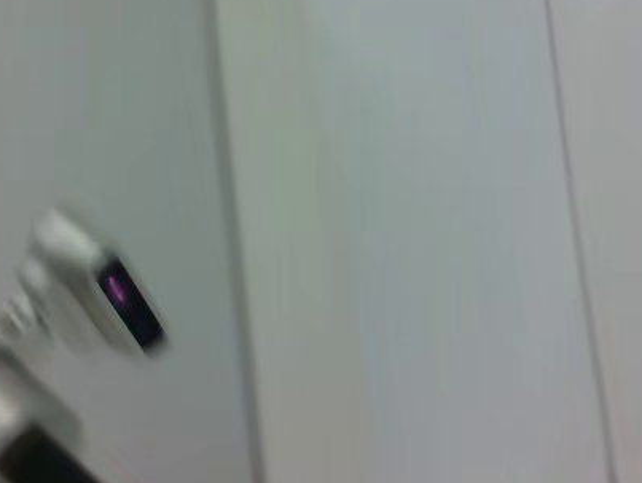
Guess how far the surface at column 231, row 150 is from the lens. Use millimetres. The depth is 1255mm.
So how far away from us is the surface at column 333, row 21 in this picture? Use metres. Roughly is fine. It's 0.88m away.
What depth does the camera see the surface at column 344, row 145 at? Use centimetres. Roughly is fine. The depth is 89cm.
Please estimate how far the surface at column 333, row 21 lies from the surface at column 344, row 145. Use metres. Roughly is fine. The distance is about 0.11m.
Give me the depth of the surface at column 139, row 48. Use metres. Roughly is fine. It's about 1.32m away.
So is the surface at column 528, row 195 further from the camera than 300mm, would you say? Yes
